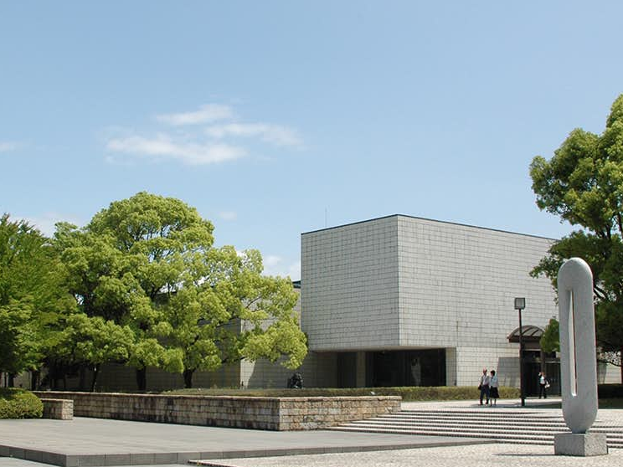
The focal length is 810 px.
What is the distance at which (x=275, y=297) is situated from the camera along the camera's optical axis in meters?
43.8

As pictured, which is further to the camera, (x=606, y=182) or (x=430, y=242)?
(x=430, y=242)

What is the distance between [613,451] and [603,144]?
18.8 metres

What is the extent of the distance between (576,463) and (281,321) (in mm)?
29115

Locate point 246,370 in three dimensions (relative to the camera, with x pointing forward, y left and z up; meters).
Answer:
(45.84, 3.71, -7.82)

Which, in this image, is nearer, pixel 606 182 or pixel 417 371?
pixel 606 182

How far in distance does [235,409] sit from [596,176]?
1771 cm

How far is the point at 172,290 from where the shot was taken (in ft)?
141

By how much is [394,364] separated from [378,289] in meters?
5.87

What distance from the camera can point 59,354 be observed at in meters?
41.2

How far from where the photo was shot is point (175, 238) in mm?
42786

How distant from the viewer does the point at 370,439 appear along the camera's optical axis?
19.6 meters

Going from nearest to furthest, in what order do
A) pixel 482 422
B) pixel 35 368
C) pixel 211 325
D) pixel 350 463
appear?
pixel 350 463 < pixel 482 422 < pixel 35 368 < pixel 211 325

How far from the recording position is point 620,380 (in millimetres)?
52981

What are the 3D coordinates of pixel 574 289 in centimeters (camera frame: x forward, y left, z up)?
(1618, -521, -112)

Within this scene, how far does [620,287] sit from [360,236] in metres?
17.6

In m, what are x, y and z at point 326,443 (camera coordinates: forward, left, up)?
(17.80, -0.32, -4.66)

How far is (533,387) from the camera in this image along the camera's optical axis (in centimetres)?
4614

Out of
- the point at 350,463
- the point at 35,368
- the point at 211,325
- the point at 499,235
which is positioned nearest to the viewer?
the point at 350,463

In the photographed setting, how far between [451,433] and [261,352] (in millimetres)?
20196

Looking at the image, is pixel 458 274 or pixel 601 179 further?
pixel 458 274

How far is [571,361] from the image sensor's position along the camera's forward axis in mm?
16196

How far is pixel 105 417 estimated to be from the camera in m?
30.0
